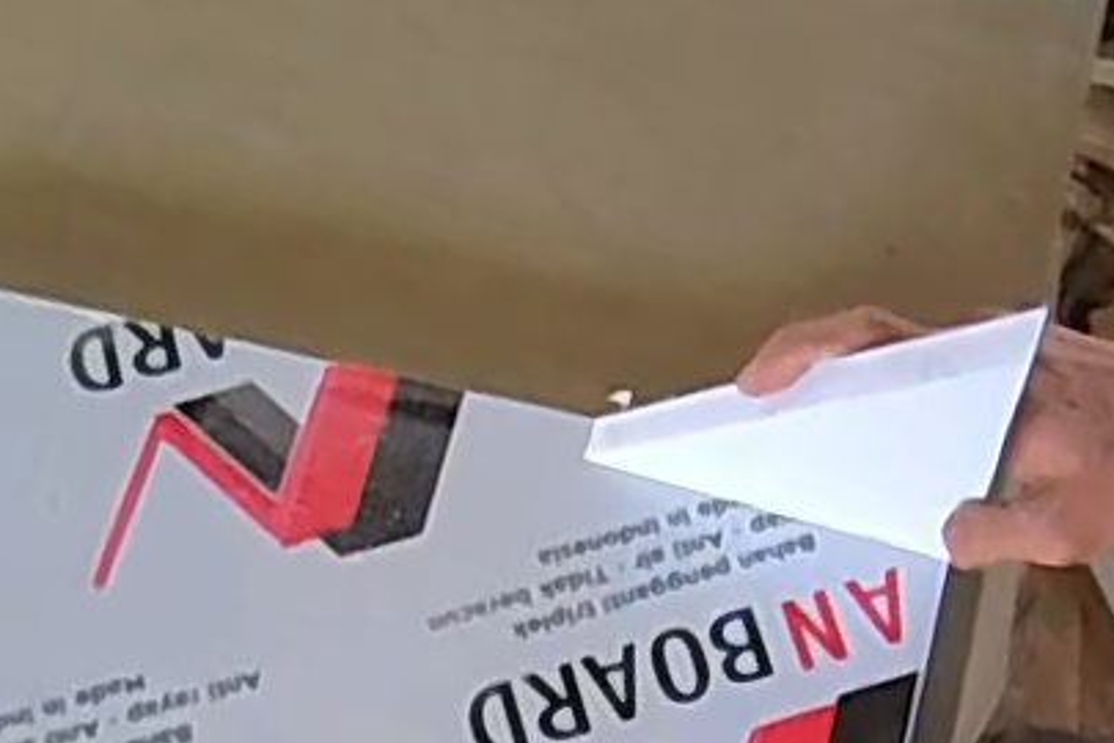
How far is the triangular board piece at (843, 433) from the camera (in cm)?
56.2
